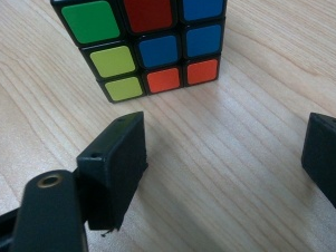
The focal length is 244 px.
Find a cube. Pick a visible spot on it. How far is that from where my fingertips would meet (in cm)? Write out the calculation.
Where the fingertips would meet: at (219, 132), depth ≈ 11.2 cm
Cube: at (144, 37), depth ≈ 9.0 cm
Ahead = object depth − fingertip depth = 9.0 − 11.2 = -2.2 cm
Right of the fingertips ≈ -3.0 cm
Down from the fingertips ≈ -3.7 cm
Distance = √(ahead² + right² + down²) = √((-2.2)² + (-3.0)² + (-3.7)²) = 5.2 cm
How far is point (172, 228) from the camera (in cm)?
9.1
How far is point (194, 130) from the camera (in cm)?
11.1
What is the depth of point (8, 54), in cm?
13.4
